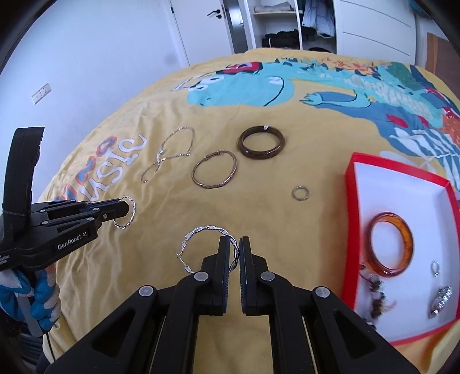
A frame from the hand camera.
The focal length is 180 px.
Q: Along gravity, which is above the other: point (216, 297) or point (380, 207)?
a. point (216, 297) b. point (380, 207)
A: a
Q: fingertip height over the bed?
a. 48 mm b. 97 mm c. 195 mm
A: a
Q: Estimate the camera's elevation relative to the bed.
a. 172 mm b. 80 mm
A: a
